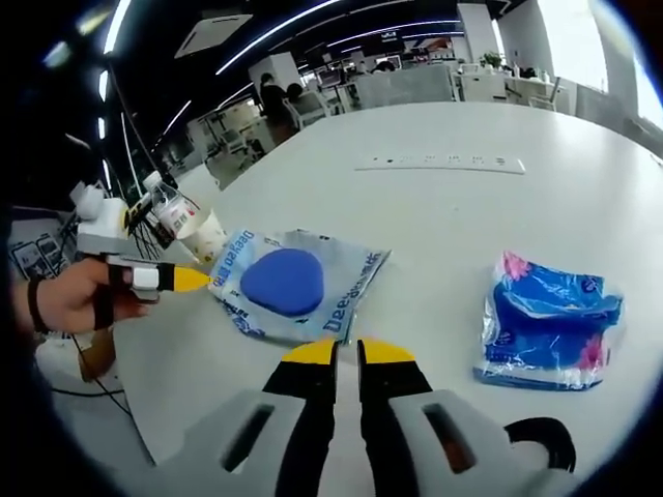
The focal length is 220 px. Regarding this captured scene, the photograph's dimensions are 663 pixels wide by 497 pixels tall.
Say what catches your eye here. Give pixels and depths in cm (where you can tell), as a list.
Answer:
- round white table [498,228]: 19.8 cm
- blue packet [544,325]
- bag [346,271]: 21.1 cm

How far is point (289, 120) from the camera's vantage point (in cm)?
325.6

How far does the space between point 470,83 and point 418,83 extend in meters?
2.05

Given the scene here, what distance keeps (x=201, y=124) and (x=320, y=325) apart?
563.6 cm

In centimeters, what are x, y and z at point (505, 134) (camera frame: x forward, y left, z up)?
(36.2, -38.1, 25.3)

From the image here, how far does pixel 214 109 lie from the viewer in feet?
12.27

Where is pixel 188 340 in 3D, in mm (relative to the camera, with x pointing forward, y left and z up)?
(214, 205, -131)

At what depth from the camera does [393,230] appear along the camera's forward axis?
0.821 ft

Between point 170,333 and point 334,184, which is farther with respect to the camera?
point 334,184

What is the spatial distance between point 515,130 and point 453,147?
233mm

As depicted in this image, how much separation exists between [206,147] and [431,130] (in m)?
5.38

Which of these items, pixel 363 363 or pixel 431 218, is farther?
pixel 431 218

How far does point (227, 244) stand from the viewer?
0.861ft

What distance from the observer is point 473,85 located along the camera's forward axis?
182.0cm

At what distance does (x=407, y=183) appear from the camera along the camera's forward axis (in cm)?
31.3

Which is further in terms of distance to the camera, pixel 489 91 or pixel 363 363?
pixel 489 91

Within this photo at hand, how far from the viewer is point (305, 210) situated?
34.6 centimetres

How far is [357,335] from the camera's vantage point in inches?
6.70
